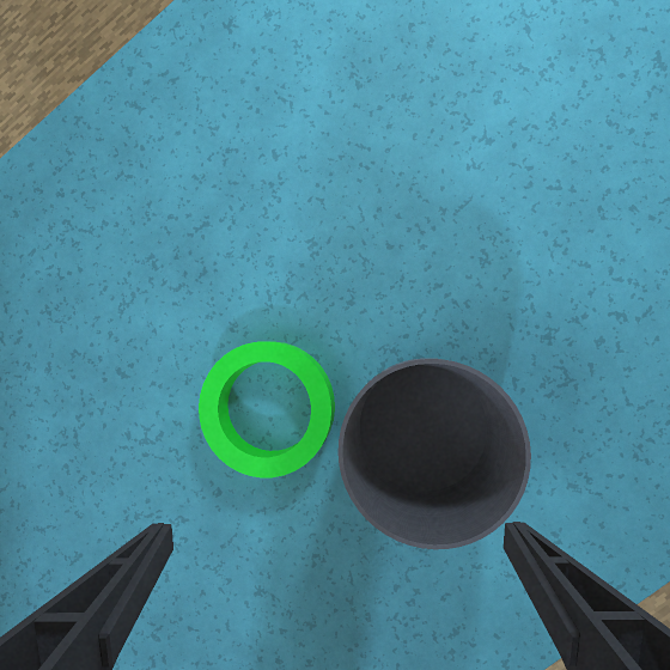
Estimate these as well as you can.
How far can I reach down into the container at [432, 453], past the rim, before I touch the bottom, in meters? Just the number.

0.092

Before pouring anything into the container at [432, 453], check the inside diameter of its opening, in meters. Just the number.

0.111

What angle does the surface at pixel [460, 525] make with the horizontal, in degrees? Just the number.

89

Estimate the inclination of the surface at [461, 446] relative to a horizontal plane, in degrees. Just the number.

0

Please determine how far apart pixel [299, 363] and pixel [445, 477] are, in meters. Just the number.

0.149

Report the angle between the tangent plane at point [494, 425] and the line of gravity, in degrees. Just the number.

5

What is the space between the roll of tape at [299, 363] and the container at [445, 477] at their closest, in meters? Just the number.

0.017

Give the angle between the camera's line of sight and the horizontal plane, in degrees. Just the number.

83

